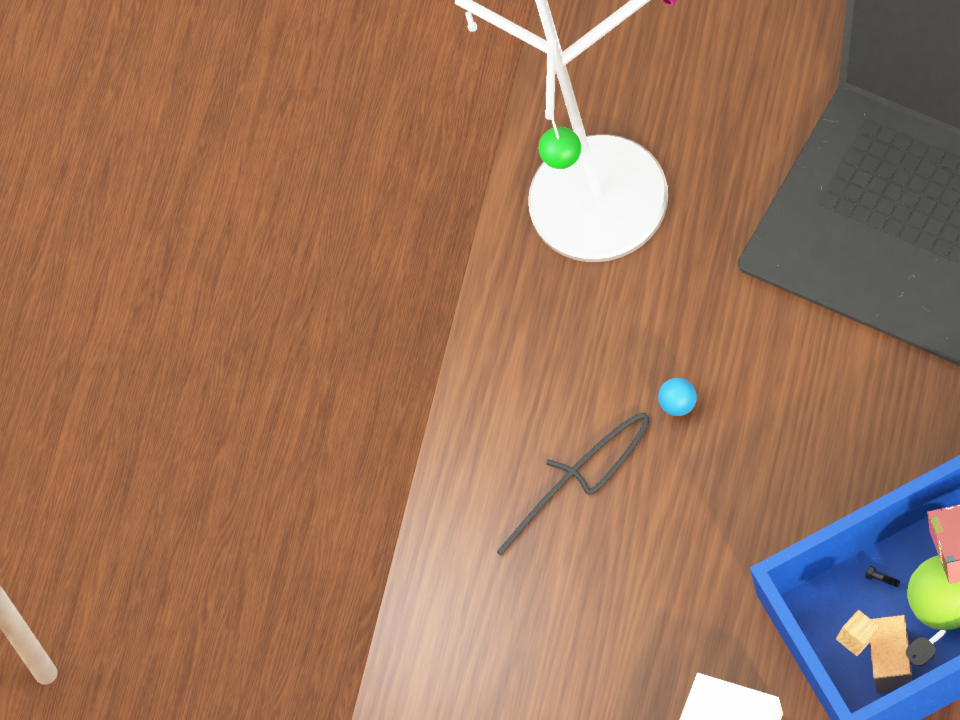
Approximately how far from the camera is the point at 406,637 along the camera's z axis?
438.2 centimetres

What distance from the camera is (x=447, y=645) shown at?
14.339ft

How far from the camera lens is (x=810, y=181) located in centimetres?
452.0

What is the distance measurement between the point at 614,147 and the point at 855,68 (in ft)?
0.888

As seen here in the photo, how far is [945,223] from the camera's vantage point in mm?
4474

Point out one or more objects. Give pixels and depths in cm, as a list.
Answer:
- ball [560, 148]: 425.1 cm
- bolt [881, 577]: 431.4 cm

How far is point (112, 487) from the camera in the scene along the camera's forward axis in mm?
5216

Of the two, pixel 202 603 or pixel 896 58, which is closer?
pixel 896 58

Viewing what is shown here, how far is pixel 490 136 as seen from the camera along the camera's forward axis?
17.531ft

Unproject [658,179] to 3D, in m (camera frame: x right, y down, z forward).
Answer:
(0.190, -0.192, 4.547)

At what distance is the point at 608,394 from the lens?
446.4 cm

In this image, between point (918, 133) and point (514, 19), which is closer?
point (918, 133)

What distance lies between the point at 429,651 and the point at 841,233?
2.040 ft

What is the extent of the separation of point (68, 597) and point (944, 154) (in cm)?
128.8

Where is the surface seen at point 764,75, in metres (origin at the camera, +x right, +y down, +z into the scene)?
(0.307, -0.307, 4.597)

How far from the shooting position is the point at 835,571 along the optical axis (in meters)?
4.335

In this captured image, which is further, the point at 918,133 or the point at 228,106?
the point at 228,106

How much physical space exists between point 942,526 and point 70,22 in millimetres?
1720
